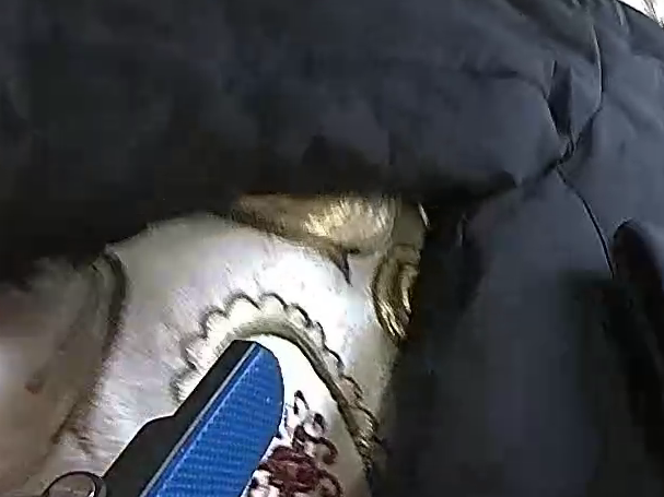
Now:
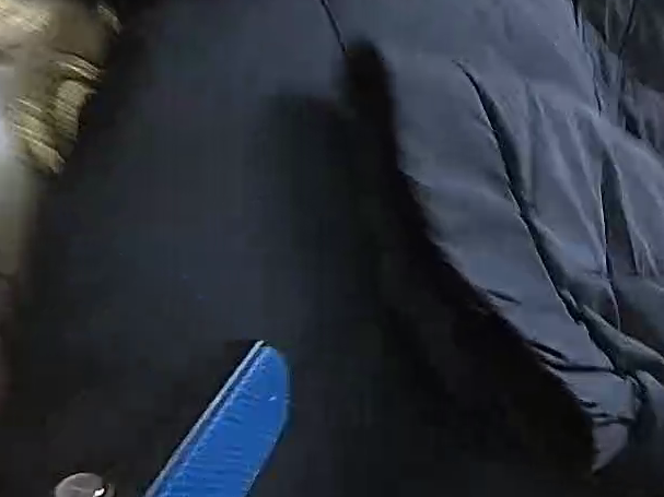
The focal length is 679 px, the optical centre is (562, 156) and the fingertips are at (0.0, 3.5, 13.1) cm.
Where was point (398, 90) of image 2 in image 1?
[657, 256]
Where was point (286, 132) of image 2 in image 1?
[575, 303]
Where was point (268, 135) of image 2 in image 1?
[563, 306]
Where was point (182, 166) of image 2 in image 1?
[507, 334]
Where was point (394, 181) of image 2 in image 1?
out of view
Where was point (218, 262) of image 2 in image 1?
[534, 400]
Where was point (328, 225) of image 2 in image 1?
[604, 370]
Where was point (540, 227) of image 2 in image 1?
out of view
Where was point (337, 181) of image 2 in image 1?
[607, 337]
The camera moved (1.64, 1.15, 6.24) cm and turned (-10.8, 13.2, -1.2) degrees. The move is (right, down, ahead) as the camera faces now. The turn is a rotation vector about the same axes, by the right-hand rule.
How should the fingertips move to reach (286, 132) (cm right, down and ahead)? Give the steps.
In image 1: (575, 303)
Lens distortion: too large to triangulate
Estimated depth ≈ 14.2 cm
Right of the camera ≈ -6.1 cm
Down from the camera ≈ -0.5 cm
From the fingertips = (right, down, depth) - fingertips = (-6.1, -0.5, 14.2) - (0.0, 3.5, 13.1) = (-6.1, -4.0, 1.1) cm
Between the fingers? no
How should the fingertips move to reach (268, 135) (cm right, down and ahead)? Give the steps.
In image 1: (563, 306)
Lens distortion: too large to triangulate
Estimated depth ≈ 13.7 cm
Right of the camera ≈ -6.4 cm
Down from the camera ≈ -0.5 cm
From the fingertips = (right, down, depth) - fingertips = (-6.4, -0.5, 13.7) - (0.0, 3.5, 13.1) = (-6.4, -4.0, 0.6) cm
Between the fingers? no
